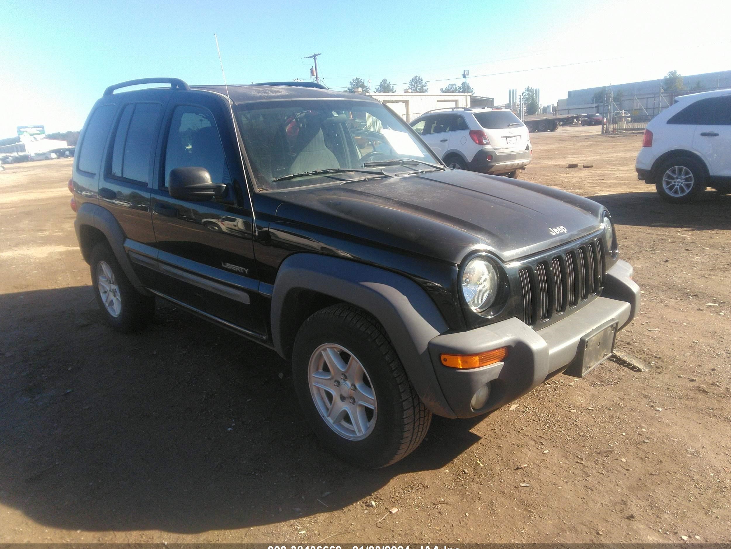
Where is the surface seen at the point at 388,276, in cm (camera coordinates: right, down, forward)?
(11, 1, 253)

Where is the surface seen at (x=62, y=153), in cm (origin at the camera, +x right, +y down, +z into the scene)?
(-3358, -1339, 6181)

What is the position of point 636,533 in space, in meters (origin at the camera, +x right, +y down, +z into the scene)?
(1.18, 1.13, 2.41)

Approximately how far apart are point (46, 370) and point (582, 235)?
406 centimetres

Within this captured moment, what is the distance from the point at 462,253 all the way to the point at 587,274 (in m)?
1.04

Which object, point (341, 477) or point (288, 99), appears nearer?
point (341, 477)

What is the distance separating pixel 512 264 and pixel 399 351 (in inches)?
27.1

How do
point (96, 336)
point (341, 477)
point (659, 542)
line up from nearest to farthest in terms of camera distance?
1. point (659, 542)
2. point (341, 477)
3. point (96, 336)

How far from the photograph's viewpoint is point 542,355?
2469 millimetres

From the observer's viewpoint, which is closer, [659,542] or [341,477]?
[659,542]

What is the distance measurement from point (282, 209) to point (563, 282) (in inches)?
60.7

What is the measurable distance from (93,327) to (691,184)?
29.3 ft

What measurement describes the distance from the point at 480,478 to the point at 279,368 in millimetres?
1824

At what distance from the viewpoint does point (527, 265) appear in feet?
8.79

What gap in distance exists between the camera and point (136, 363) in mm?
4400

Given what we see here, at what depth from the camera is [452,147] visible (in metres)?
12.3

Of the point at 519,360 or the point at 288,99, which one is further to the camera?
the point at 288,99

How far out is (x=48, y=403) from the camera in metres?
3.88

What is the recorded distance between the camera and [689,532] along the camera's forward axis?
239cm

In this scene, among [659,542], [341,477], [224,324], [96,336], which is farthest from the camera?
[96,336]

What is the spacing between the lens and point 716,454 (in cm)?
290

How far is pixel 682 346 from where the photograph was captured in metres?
4.17

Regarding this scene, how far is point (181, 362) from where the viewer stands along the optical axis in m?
4.35
